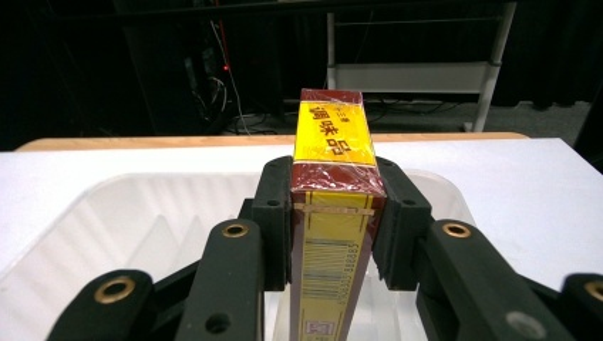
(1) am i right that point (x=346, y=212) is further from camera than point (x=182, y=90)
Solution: No.
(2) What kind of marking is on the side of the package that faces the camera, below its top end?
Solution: a barcode
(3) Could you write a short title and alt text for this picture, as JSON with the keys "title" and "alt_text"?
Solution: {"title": "Gripper Holding a Small Package", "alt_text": "A black robotic gripper holds a narrow dark red and yellow package above a translucent white tray on a white table."}
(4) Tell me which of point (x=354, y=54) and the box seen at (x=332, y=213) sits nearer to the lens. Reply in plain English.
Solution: the box seen at (x=332, y=213)
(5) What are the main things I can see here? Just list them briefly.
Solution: black gripper, narrow package, white tray, table, metal frame, cables
